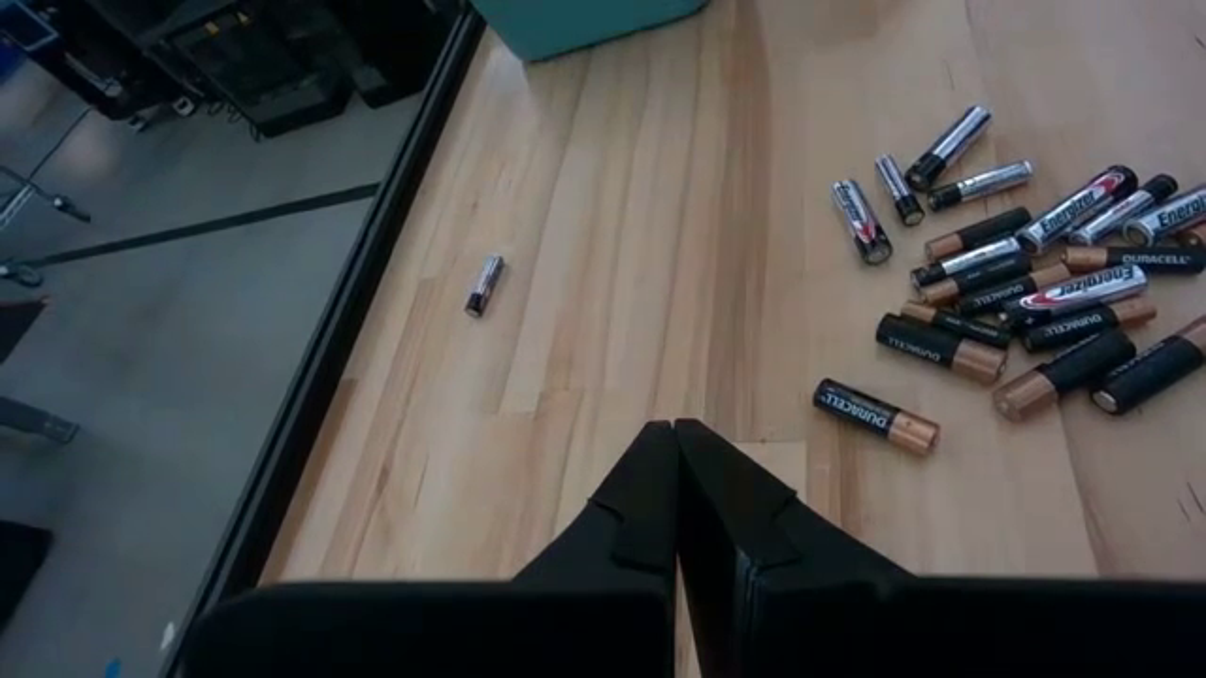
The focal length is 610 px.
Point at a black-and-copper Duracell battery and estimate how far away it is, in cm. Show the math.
Position in the image: (863, 411)
Endpoints: (817, 392), (934, 442)
Size in the image = sqrt((934 - 817)^2 + (442 - 392)^2) = 127 px
Actual size: about 4.8 cm
Distance = focal length * actual size / size in the image = 610 * 4.8 / 127 = 23.1 cm
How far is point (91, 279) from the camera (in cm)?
266.9
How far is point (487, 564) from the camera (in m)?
0.289
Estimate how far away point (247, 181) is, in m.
2.570
